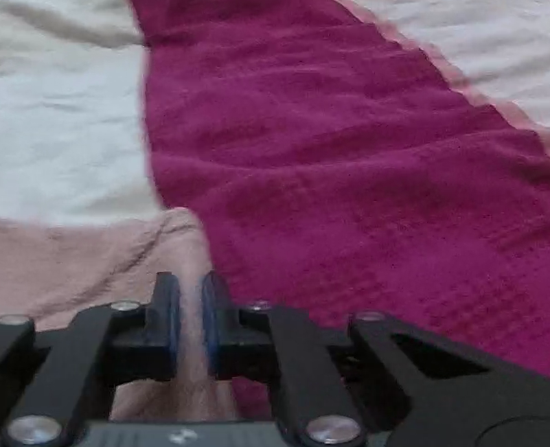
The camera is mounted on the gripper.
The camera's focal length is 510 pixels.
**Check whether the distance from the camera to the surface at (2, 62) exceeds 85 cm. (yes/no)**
no

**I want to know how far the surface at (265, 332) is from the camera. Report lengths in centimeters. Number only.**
9.7

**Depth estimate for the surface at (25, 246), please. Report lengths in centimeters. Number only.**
19.3

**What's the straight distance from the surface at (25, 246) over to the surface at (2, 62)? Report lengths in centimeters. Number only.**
25.5

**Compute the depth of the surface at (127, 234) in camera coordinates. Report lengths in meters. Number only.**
0.195

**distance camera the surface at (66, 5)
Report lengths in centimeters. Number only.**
40.3

